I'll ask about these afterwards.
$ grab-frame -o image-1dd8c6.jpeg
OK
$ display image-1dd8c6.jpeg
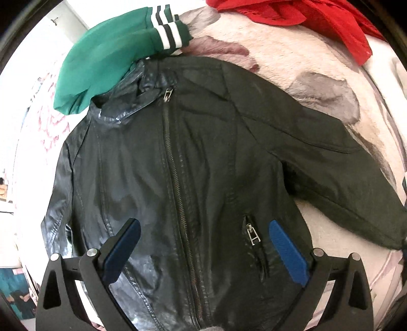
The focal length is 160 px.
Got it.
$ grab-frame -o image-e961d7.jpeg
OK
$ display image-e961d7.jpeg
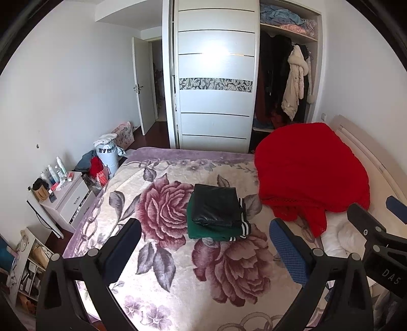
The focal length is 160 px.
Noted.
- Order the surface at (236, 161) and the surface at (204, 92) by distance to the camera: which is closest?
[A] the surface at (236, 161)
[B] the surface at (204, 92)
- A
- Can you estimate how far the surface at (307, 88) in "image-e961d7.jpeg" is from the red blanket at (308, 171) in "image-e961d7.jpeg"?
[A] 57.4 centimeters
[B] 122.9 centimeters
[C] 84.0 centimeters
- B
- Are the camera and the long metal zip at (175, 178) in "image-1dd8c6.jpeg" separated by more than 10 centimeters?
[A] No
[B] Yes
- B
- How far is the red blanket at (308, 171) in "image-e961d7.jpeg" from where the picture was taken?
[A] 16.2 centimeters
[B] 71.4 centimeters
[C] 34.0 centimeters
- B
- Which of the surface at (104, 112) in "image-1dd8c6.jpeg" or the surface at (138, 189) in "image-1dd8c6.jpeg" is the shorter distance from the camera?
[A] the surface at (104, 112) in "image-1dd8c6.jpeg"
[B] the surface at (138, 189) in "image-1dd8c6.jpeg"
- B
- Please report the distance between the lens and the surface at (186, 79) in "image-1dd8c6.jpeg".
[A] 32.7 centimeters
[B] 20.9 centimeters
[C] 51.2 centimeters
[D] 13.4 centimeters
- B
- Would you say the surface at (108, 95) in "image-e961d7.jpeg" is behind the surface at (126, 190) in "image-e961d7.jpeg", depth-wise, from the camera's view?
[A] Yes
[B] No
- A
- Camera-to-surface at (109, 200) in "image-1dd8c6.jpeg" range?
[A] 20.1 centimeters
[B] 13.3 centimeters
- A
